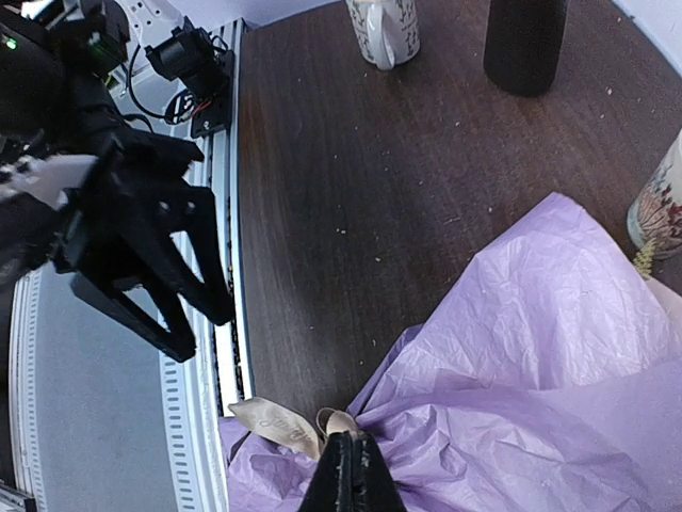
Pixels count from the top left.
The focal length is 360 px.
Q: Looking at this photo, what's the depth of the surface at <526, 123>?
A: 0.385 m
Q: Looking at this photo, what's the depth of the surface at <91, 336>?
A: 0.434 m
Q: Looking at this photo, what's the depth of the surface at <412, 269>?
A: 0.361 m
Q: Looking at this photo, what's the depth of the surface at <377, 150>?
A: 0.419 m
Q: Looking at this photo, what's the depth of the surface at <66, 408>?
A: 0.407 m
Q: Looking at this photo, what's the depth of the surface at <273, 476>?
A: 0.223 m
